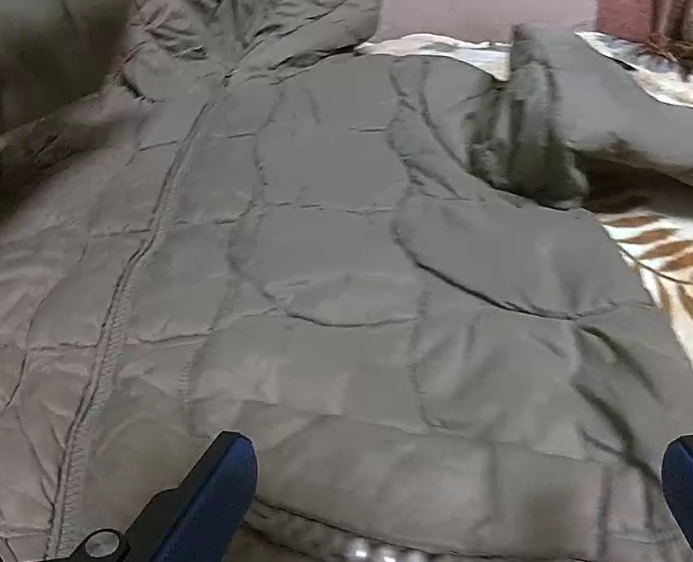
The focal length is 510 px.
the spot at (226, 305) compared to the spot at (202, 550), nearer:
spot at (202, 550)
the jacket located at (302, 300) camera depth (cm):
23
